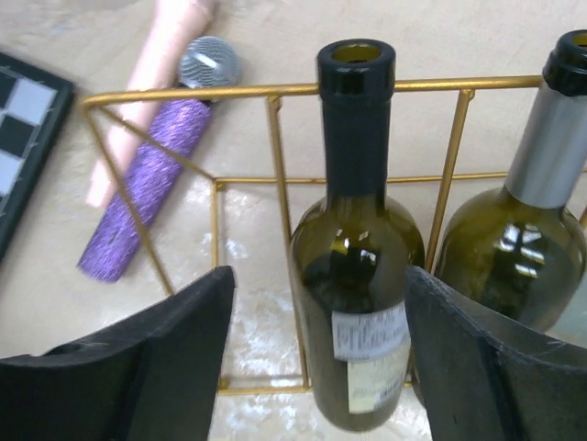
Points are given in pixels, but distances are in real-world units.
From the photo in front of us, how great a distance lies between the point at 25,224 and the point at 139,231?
24.4 centimetres

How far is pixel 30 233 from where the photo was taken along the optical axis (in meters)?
0.403

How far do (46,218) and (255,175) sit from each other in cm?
20.9

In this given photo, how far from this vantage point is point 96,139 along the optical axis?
0.634 feet

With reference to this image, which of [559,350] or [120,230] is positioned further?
[120,230]

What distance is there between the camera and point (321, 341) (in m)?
0.227

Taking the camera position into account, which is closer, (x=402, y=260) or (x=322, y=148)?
(x=402, y=260)

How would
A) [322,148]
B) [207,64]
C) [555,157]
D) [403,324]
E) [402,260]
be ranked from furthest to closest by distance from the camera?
1. [322,148]
2. [207,64]
3. [403,324]
4. [402,260]
5. [555,157]

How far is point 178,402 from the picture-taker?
100mm

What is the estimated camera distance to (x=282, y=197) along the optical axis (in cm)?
20.7

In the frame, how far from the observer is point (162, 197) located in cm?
37.1

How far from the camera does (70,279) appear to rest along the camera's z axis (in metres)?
0.397

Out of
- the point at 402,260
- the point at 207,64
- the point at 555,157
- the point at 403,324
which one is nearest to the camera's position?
the point at 555,157

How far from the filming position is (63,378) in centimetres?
6.4

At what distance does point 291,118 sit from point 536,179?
25.5 centimetres

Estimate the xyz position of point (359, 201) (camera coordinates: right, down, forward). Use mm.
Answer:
(29, -8, 176)

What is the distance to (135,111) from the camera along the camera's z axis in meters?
0.367

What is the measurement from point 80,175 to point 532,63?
45.0cm

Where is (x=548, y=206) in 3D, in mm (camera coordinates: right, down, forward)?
(116, -6, 172)

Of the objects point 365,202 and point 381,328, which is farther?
point 381,328

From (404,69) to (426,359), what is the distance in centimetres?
32.2

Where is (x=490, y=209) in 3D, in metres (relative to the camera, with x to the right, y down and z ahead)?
(0.101, -0.006, 0.197)

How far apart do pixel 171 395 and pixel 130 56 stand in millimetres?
391
